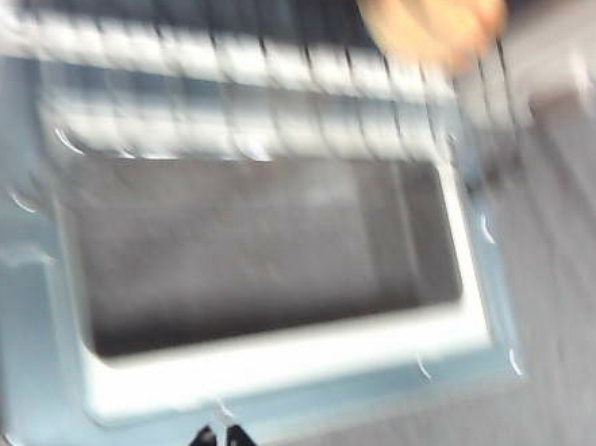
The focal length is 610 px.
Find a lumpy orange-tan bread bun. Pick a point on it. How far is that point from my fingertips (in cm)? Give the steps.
Where the fingertips would meet: pixel (227, 445), depth ≈ 12.3 cm
Lumpy orange-tan bread bun: pixel (438, 19), depth ≈ 30.3 cm
Forward = object depth − fingertip depth = 30.3 − 12.3 = 18.0 cm
Right of the fingertips ≈ 10.5 cm
Down from the fingertips ≈ -16.6 cm
Total distance = √(forward² + right² + down²) = √(18.0² + 10.5² + (-16.6)²) = 26.6 cm
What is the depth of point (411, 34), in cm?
31.1
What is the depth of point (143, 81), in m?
0.275
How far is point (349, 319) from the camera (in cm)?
35.8
